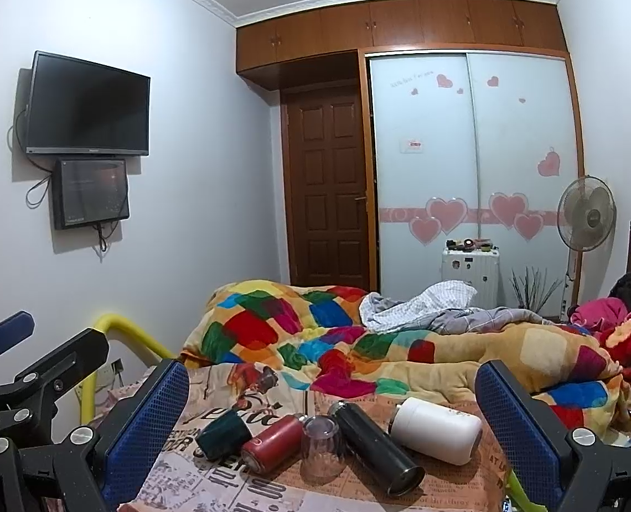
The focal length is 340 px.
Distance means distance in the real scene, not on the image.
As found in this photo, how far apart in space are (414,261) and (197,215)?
151.7 centimetres

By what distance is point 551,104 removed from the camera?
1797 mm

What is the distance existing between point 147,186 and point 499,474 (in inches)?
75.87

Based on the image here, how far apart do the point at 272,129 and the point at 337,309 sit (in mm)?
2392

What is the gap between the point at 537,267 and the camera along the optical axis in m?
2.028

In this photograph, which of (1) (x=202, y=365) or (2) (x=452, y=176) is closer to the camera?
(1) (x=202, y=365)

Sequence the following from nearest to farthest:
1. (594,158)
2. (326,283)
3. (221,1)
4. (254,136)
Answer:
(594,158) → (221,1) → (254,136) → (326,283)

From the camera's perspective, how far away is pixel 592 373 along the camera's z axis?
2.059ft

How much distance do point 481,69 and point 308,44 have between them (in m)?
1.293

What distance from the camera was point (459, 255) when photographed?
6.302 ft

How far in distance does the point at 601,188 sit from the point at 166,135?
2.525 metres

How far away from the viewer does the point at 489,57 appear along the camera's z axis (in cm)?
188.4

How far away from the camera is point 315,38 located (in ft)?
7.310

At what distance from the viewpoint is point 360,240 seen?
10.057 feet

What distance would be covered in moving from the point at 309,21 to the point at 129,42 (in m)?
1.416

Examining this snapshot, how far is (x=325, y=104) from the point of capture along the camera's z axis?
2960 millimetres

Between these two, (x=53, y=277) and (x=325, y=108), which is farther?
(x=325, y=108)

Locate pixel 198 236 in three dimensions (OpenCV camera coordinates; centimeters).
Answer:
(-76.8, -12.8, 215.8)

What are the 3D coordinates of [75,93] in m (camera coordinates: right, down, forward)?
(-1.052, -0.715, 1.093)

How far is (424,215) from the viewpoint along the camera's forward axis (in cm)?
228.4

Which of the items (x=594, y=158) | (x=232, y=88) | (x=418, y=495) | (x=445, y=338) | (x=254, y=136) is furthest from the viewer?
(x=254, y=136)

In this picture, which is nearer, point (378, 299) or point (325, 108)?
point (378, 299)

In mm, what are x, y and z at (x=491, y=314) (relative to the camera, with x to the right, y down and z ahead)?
(537, 177, 937)
